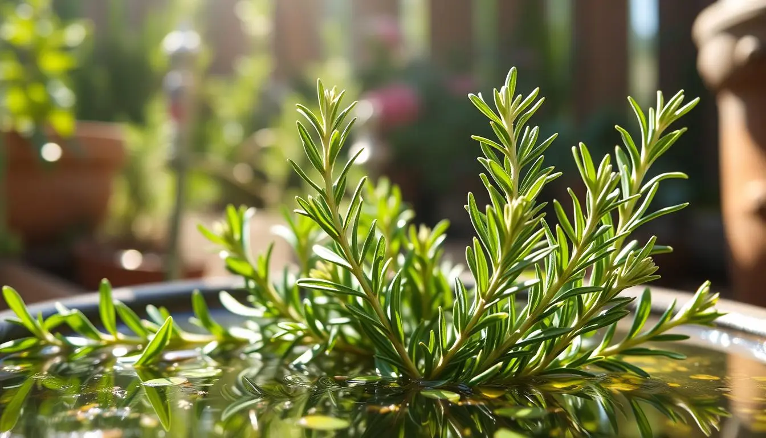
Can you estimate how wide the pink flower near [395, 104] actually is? Approximately 8.3 cm.
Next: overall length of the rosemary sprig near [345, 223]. That's around 13.3 cm.
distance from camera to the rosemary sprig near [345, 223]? Estimated at 45.6 cm.
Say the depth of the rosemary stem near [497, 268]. Depth: 45.4 cm.
